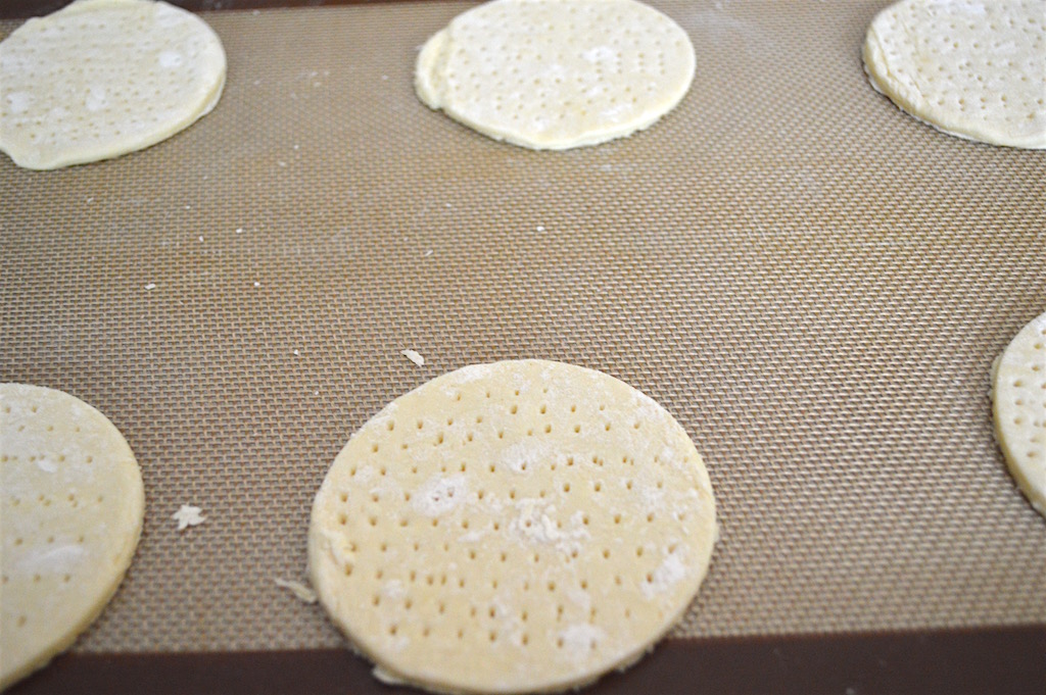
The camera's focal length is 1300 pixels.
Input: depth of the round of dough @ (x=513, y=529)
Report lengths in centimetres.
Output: Approx. 32.1 centimetres.
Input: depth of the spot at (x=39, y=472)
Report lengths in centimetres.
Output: Approx. 33.2 centimetres.
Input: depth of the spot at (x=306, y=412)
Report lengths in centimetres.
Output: Approx. 35.4 centimetres.
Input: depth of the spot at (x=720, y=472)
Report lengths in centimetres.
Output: Approx. 34.1 centimetres.
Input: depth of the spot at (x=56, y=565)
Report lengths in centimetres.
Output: Approx. 31.5 centimetres.
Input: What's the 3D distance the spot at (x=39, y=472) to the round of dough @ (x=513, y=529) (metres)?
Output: Approx. 0.122 metres.
